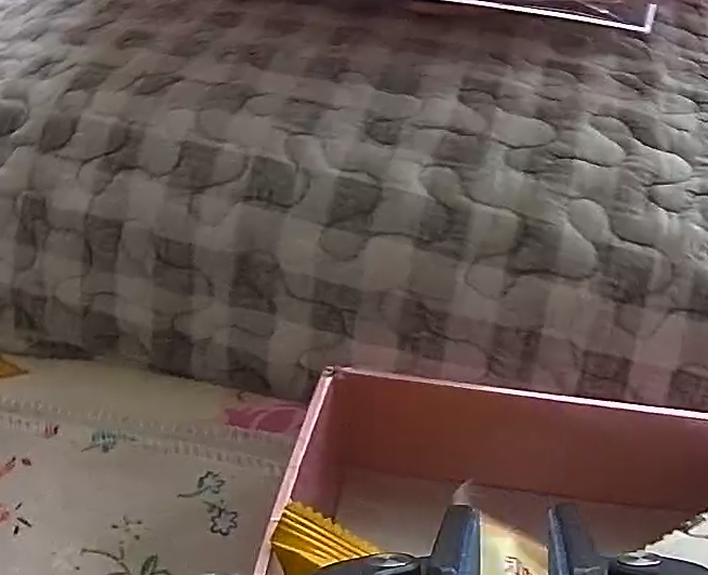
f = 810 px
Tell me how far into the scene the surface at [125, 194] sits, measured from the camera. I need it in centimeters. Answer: 27.6
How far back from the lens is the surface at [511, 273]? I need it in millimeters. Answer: 250
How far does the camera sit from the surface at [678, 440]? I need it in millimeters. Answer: 216
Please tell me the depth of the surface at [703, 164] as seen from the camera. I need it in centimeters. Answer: 26.4
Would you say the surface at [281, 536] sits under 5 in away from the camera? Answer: no
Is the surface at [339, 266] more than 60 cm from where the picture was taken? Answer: no
